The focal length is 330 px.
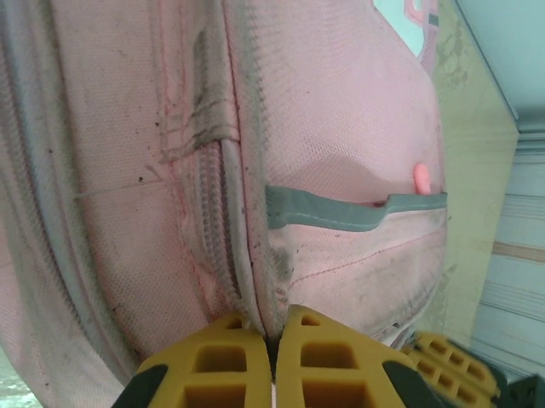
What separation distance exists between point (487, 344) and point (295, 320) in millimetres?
735

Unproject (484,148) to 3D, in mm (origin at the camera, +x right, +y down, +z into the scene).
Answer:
(364, -94, 559)

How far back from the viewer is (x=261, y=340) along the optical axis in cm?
7.3

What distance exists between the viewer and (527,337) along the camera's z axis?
1.974 ft

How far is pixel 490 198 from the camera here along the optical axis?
1.997 ft

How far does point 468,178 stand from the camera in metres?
0.530

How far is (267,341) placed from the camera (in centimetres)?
7.3

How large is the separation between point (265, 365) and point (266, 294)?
1.7 cm

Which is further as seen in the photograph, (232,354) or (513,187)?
(513,187)

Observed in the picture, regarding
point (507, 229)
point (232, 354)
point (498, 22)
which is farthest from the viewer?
point (507, 229)

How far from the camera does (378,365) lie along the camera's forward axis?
62 mm

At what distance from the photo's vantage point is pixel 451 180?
490 mm

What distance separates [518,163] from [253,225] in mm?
826

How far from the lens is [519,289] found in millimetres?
633

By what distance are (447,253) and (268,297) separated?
1.683ft

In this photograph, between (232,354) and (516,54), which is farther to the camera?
(516,54)

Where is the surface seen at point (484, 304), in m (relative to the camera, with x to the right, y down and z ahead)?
(0.431, 0.202, 0.664)

